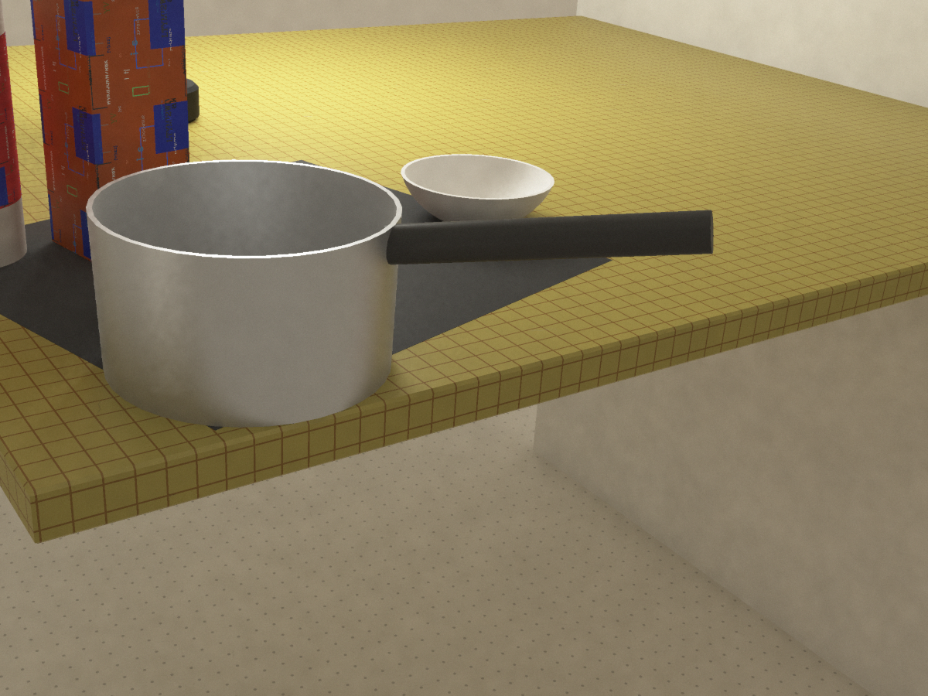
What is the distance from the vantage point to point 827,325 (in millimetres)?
1627

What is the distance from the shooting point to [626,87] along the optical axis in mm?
1433

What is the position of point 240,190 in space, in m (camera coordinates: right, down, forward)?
(-0.138, -0.097, 0.724)

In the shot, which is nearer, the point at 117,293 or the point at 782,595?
the point at 117,293

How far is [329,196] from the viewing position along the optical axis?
2.355 ft

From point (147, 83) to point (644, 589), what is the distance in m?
1.34

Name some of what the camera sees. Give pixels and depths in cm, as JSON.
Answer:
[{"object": "bowl", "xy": [477, 184], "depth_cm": 98.0}]

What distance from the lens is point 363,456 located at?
2211 mm

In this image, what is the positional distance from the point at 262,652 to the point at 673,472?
72.8 cm

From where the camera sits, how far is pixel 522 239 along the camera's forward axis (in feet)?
1.98

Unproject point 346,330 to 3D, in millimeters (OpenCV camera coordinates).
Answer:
(-61, -9, 614)

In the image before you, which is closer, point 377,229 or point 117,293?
point 117,293

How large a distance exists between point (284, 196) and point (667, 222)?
0.848 feet

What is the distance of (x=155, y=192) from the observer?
695mm

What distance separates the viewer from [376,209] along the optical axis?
69.3 cm

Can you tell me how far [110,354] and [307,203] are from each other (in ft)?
0.54

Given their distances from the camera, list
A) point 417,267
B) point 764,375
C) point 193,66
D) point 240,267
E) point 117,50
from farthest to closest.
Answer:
point 764,375
point 193,66
point 417,267
point 117,50
point 240,267

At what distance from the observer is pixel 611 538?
201.2 centimetres
